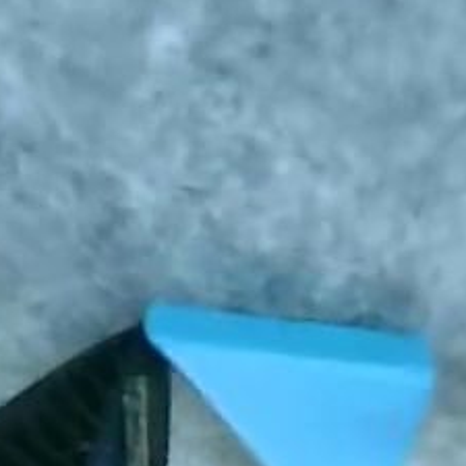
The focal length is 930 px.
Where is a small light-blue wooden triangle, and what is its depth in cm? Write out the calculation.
Position in the image: (315, 404)
Opposite edges: (249, 449), (381, 330)
Size in pixels = √((381 − 249)² + (449 − 330)²) = 178 px
Actual size ≈ 2.2 cm
Depth = focal length × actual size ÷ size in pixels = 930 × 2.2 ÷ 178 = 11.5 cm
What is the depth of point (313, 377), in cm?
10.8
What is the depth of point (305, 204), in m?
0.105
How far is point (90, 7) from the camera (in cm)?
9.6
